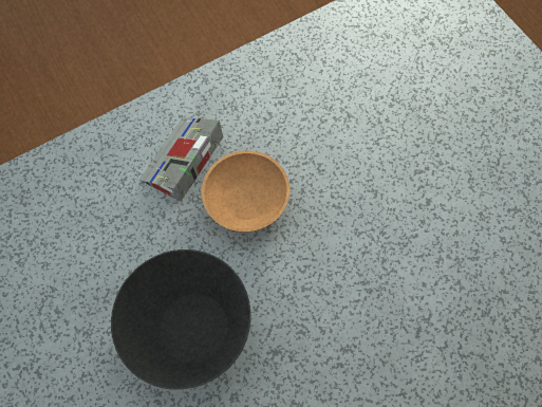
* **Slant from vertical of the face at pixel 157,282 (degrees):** 25
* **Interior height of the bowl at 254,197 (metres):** 0.032
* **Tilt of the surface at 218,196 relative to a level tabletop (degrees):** 40
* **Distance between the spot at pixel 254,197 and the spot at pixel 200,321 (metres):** 0.196
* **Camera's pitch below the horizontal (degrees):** 67
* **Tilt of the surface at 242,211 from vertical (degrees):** 90
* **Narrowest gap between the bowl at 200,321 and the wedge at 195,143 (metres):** 0.109
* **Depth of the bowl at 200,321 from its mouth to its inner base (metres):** 0.087
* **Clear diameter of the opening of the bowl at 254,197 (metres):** 0.116
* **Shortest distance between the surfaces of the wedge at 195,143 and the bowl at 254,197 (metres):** 0.024
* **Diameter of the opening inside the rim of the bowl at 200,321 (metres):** 0.164
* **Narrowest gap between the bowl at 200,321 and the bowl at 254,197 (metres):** 0.061
